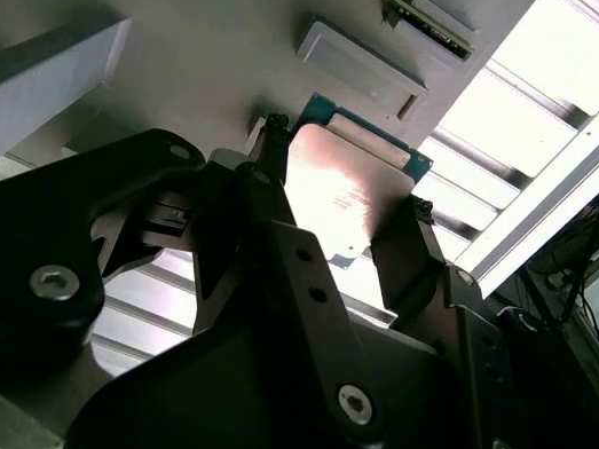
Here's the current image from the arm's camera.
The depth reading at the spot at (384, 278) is 5.7 inches.
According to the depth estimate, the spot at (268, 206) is 4.0 inches from the camera.
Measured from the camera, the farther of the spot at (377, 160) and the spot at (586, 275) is the spot at (586, 275).
